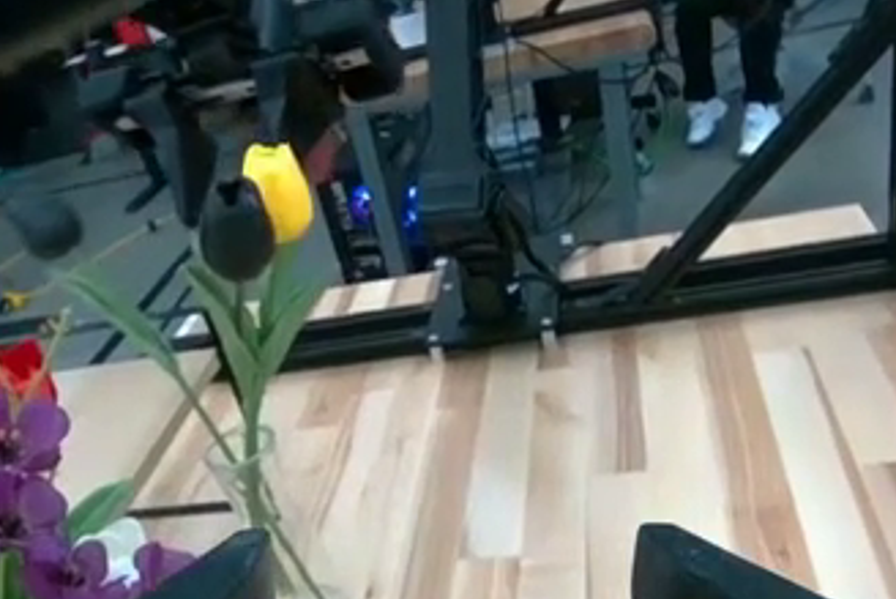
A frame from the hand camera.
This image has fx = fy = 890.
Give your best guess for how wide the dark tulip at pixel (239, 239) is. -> I'd estimate 1.2 in.
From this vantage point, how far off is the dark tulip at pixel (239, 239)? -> I'd say 14.8 in.
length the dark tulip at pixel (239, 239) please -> 1.8 in, roughly.
